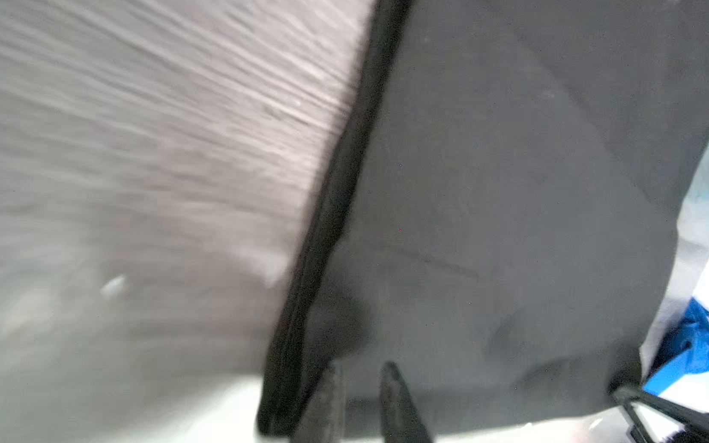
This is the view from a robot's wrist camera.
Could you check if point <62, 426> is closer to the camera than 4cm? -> No.
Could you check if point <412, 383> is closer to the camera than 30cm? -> Yes.
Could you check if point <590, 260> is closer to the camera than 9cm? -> No.
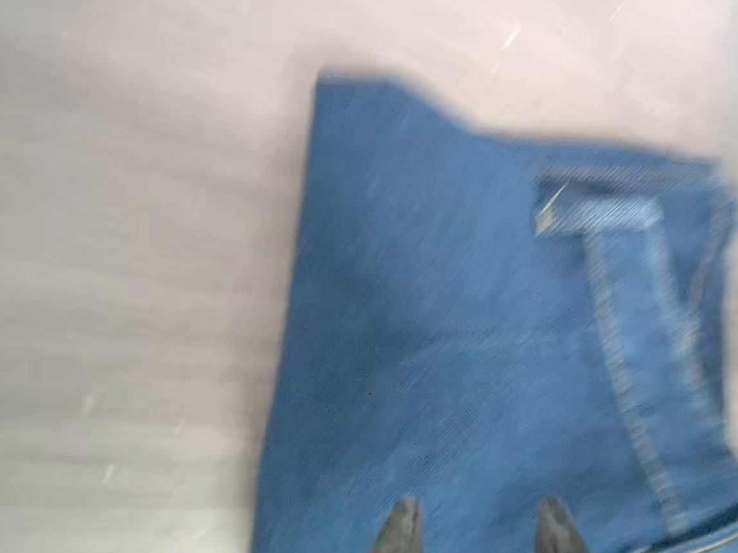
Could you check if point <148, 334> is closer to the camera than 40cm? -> Yes.
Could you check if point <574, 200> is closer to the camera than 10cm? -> No.
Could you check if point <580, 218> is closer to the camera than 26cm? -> Yes.
